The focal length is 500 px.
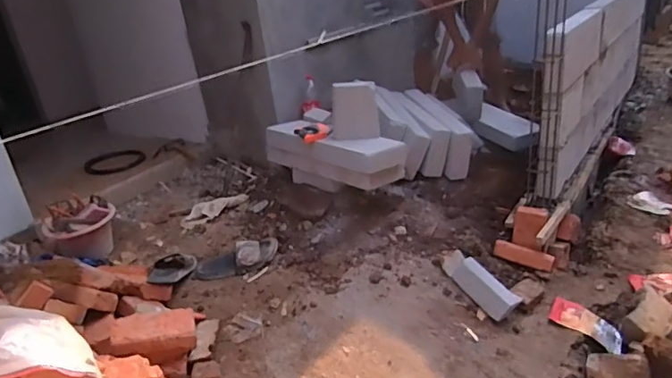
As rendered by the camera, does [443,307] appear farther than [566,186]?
No

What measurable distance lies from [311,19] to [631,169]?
1.50 meters

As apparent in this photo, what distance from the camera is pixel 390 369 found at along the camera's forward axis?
124.8 centimetres

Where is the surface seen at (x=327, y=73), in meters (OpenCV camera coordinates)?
(-0.038, -0.511, 2.231)

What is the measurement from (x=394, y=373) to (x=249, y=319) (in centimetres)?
46.3

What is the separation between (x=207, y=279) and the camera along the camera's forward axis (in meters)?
1.64

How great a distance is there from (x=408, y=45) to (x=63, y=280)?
5.641ft

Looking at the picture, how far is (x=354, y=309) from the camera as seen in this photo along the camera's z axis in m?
1.45

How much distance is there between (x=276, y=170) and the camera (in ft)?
7.02

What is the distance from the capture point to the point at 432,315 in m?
1.40

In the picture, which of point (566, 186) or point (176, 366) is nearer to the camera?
point (176, 366)

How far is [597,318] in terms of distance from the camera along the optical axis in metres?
1.44

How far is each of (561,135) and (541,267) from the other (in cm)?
45.0

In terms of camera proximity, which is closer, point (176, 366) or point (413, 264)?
point (176, 366)

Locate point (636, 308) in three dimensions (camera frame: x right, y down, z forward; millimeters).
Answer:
(852, 340, 1428)

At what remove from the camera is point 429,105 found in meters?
2.10

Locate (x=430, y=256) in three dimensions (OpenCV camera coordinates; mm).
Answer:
(302, 218, 1608)

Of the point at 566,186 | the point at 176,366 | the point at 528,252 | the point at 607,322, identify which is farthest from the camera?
the point at 566,186

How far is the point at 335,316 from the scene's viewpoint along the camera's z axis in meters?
1.44

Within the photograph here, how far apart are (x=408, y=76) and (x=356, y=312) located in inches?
53.07

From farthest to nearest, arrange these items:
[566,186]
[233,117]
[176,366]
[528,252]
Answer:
[233,117] > [566,186] > [528,252] > [176,366]

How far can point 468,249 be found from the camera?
1.65m

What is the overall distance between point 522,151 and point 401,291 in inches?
38.08
